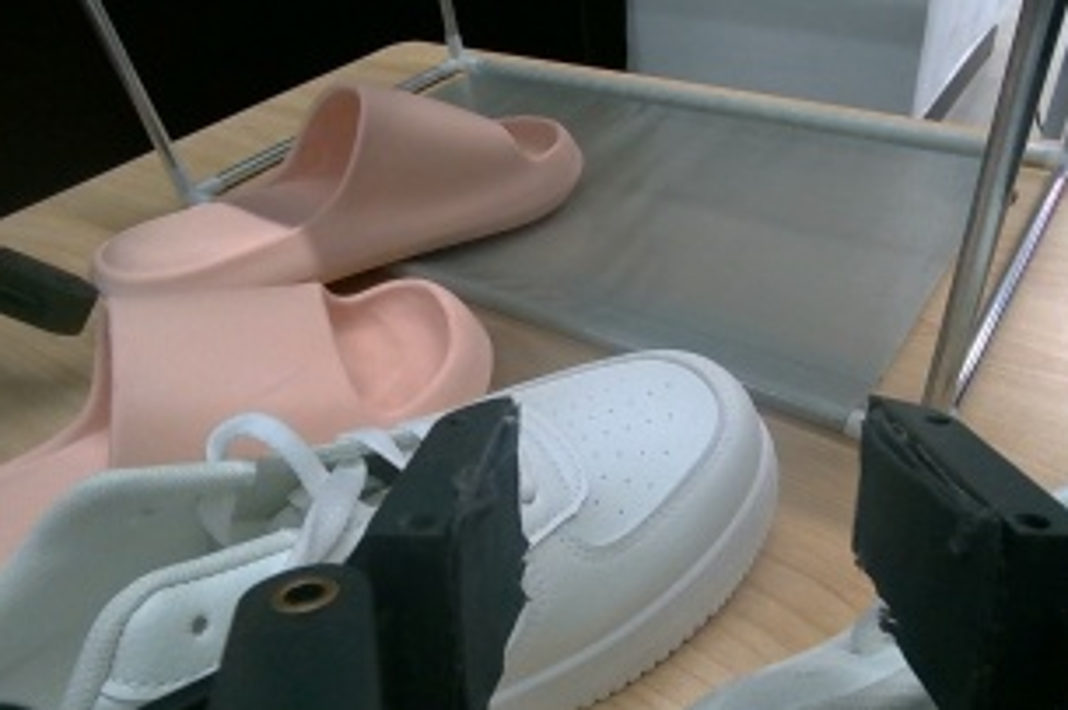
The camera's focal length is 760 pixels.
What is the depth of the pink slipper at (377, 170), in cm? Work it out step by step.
Real span ≈ 23.7 cm
Endpoints: (100, 251), (551, 120)
Span in the image = √((551 - 100)² + (251 - 120)²) = 470 px
Distance from the camera = focal length · real span / span in the image = 760 · 23.7 / 470 = 38.3 cm
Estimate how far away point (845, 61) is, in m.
1.687
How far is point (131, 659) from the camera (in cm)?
13.8
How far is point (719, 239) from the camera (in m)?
0.404
